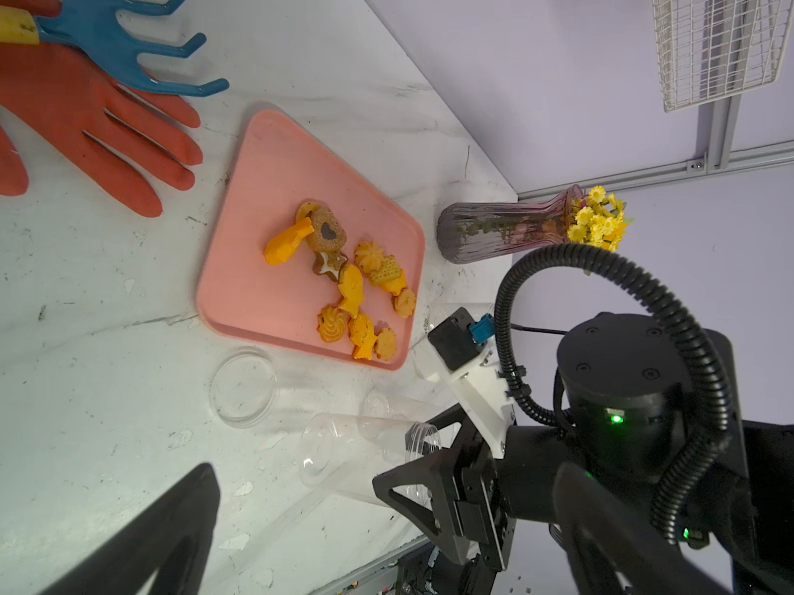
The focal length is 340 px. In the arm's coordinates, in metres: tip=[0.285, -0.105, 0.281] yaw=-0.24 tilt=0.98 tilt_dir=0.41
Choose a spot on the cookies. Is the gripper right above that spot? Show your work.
Cookies: pixel (350, 289)
Going straight down, the gripper lands at: (139, 375)
Offset right in the image ≈ 0.205 m
Offset up in the image ≈ 0.074 m
Image right, in the arm's axes = (cos(yaw), sin(yaw)) = (cos(-0.24), sin(-0.24)) = (0.971, -0.238)
Image up, in the arm's axes = (-sin(yaw), cos(yaw)) = (0.238, 0.971)
Move = offset right × image right + offset up × image up = 0.205 × (0.971, -0.238) + 0.074 × (0.238, 0.971) = (0.217, 0.023) m
Goal = tip + move = (0.285, -0.105) + (0.217, 0.023) = (0.502, -0.082) m
Length of the move = √(0.217² + 0.023²) = 0.218 m
Lined up (within 0.02 m)? 0.218 ≥ 0.02, so no
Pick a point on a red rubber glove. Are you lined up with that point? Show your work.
Red rubber glove: pixel (50, 114)
Going straight down, the gripper lands at: (139, 375)
Offset right in the image ≈ -0.059 m
Offset up in the image ≈ 0.168 m
Image right, in the arm's axes = (cos(yaw), sin(yaw)) = (cos(-0.24), sin(-0.24)) = (0.971, -0.238)
Image up, in the arm's axes = (-sin(yaw), cos(yaw)) = (0.238, 0.971)
Move = offset right × image right + offset up × image up = -0.059 × (0.971, -0.238) + 0.168 × (0.238, 0.971) = (-0.017, 0.177) m
Goal = tip + move = (0.285, -0.105) + (-0.017, 0.177) = (0.268, 0.072) m
Length of the move = √((-0.017)² + 0.177²) = 0.178 m
Lined up (within 0.02 m)? 0.178 ≥ 0.02, so no
